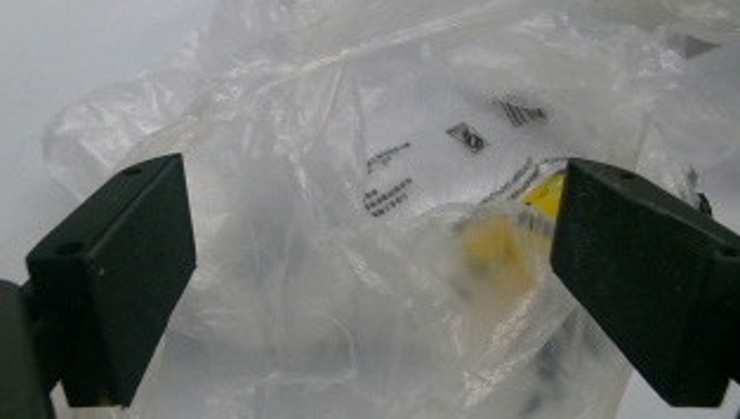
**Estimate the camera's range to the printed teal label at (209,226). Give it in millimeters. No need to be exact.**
printed teal label not found

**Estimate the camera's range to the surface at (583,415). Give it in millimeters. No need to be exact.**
about 210 mm

